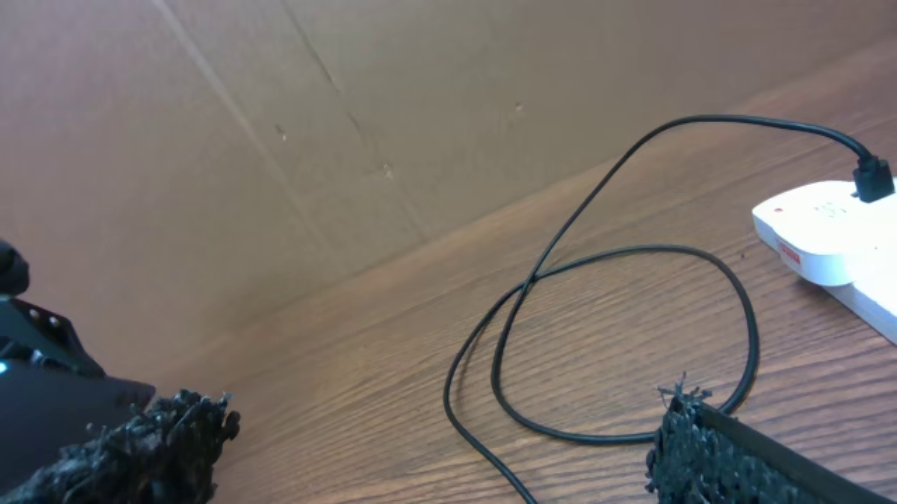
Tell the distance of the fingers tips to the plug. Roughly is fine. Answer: 0.28 m
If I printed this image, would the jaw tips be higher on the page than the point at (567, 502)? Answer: yes
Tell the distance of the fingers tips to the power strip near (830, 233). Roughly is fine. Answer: 0.27 m
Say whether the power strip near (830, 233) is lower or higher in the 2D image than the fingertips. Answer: higher
